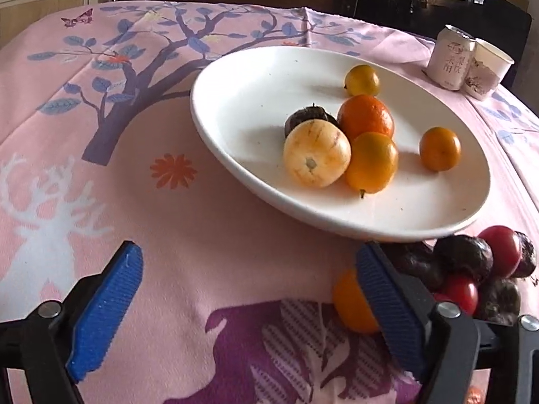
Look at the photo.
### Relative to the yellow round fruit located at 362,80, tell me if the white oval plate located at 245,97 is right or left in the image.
Left.

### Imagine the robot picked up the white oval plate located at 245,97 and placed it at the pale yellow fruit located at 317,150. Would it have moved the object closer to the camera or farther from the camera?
Closer.

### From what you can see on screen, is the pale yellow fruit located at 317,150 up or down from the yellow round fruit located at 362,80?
Down.

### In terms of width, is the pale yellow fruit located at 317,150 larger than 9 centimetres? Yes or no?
No.

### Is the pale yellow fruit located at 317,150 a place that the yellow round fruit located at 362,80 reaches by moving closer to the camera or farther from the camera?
Closer.

